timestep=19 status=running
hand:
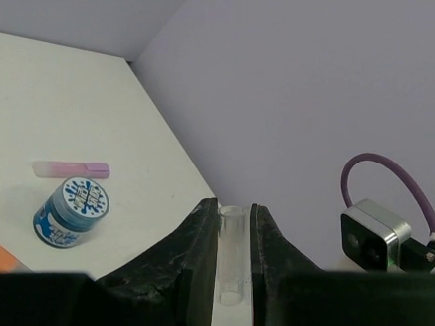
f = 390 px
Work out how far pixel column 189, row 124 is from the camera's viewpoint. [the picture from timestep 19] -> 35.2 inches.
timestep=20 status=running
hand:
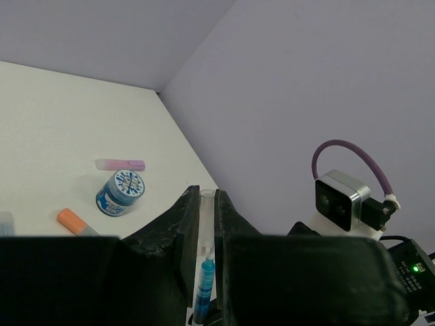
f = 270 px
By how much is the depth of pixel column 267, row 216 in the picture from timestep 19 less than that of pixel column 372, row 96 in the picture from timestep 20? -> 19.9 inches.
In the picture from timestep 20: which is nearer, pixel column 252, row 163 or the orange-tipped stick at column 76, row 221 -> The orange-tipped stick at column 76, row 221.
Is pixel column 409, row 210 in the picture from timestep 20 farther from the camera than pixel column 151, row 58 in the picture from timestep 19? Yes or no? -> No.
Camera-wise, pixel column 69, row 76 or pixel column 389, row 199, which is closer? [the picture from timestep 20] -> Pixel column 389, row 199.
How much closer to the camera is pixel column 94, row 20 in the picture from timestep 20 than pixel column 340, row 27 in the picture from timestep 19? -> 5.2 inches.
